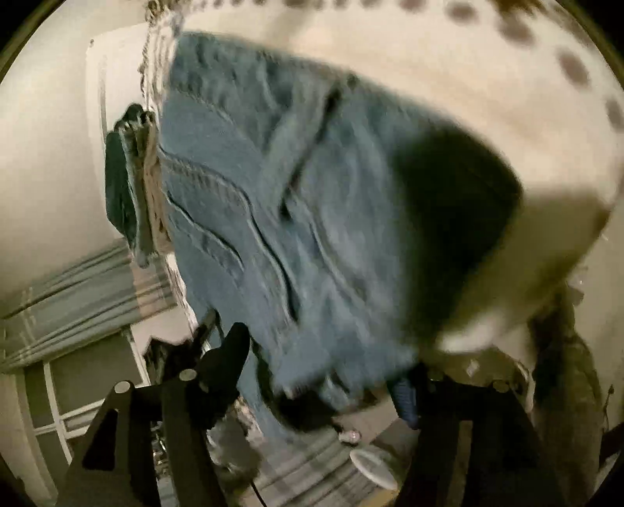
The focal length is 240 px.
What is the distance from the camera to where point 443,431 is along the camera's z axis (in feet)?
0.174

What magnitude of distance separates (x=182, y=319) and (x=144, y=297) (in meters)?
0.403

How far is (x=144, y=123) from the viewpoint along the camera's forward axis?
33.9 cm

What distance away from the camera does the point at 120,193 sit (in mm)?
1021

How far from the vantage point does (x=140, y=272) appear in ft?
5.878

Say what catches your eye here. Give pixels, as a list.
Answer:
- white cup (373, 468)
- striped curtain (86, 296)
- blanket (468, 78)

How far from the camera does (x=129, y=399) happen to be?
60 millimetres

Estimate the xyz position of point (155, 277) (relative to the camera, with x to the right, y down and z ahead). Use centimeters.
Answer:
(-137.3, 11.5, 180.4)

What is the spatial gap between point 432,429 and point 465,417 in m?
0.018

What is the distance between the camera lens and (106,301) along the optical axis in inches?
61.05

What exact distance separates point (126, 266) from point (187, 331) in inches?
35.70

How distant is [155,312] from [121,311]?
340mm

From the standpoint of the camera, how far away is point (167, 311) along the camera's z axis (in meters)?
1.743

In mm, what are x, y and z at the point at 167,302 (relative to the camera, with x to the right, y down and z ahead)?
(-1178, 307, 1715)

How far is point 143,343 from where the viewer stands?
1.531m
